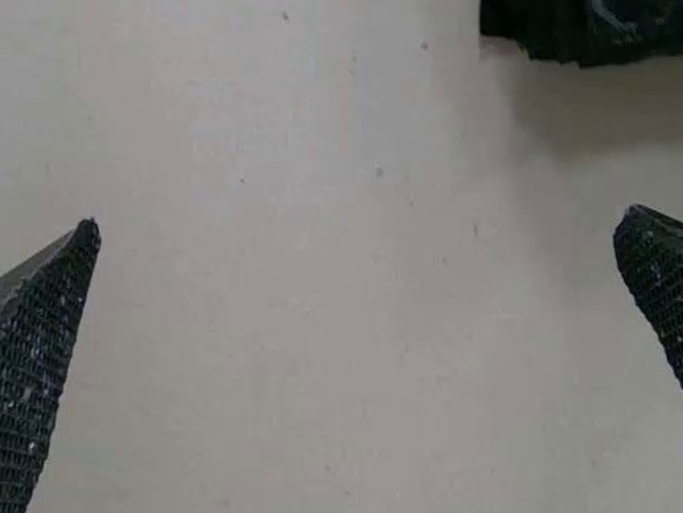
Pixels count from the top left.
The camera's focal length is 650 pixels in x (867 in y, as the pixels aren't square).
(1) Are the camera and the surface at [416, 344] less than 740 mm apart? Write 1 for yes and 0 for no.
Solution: 1
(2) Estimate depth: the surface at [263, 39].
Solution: Approximately 476 mm.
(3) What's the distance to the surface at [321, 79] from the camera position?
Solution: It's roughly 484 mm from the lens.
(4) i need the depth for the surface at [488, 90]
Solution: Roughly 492 mm from the viewpoint.
